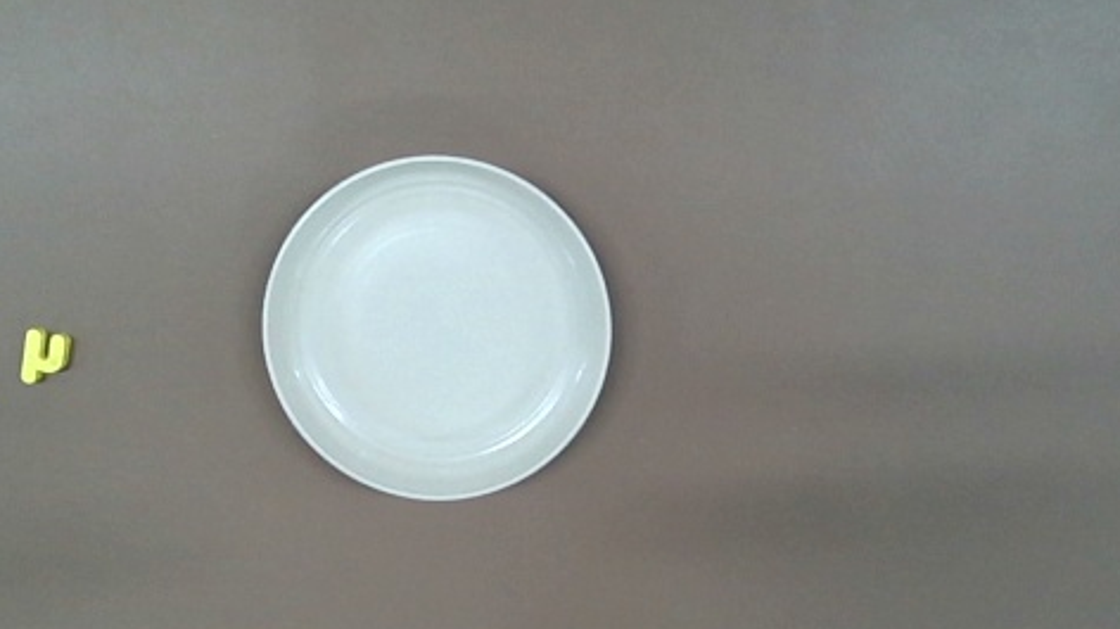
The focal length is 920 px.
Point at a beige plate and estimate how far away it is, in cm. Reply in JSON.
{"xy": [437, 331], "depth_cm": 54.1}
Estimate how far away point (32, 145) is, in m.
0.526
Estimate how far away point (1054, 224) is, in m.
0.533
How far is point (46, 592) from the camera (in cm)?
58.1
